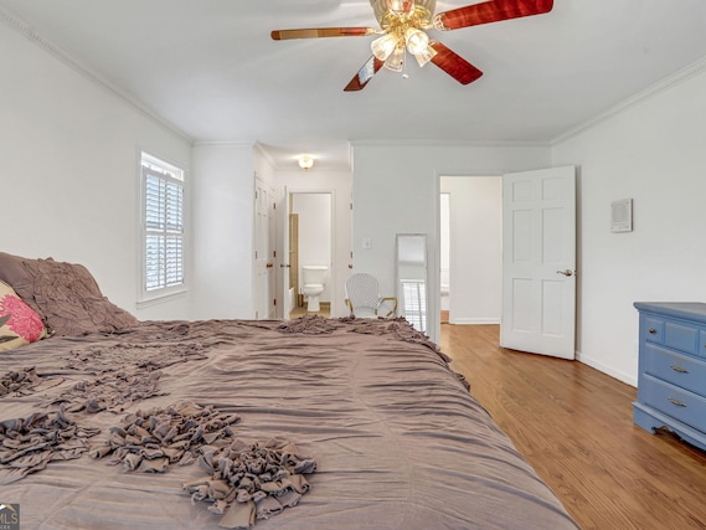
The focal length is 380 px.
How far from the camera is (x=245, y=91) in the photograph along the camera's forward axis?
309cm

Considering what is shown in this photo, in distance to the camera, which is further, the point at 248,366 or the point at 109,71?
the point at 109,71

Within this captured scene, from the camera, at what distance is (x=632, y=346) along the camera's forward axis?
3.43m

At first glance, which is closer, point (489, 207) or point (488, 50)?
point (488, 50)

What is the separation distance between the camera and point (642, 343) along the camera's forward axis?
8.76ft

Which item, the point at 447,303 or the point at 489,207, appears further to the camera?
the point at 447,303

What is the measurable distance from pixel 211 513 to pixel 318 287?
6.53 meters

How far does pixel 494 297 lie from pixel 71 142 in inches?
229

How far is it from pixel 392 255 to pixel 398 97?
1.88 m

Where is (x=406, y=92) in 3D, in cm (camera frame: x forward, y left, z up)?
(316, -43, 142)

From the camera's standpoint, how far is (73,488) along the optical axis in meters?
0.64

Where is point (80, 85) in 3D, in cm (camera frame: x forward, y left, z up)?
(265, 196, 129)

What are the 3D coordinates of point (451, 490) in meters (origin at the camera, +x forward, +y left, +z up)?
(0.67, -0.17, -0.39)

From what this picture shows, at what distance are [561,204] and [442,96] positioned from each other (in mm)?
1980

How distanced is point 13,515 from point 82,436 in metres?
0.21

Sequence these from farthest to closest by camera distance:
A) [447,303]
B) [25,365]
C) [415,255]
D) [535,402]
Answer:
[447,303] → [415,255] → [535,402] → [25,365]

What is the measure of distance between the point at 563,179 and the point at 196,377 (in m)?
4.31

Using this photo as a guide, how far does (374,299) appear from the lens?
175 inches

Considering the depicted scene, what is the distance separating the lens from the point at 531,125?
4.08 metres

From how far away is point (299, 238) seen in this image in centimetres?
778

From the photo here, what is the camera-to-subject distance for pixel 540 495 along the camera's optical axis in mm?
712

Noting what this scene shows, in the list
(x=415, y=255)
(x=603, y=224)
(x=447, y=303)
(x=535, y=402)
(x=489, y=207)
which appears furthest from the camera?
(x=447, y=303)

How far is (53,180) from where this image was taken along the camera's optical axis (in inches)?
95.7
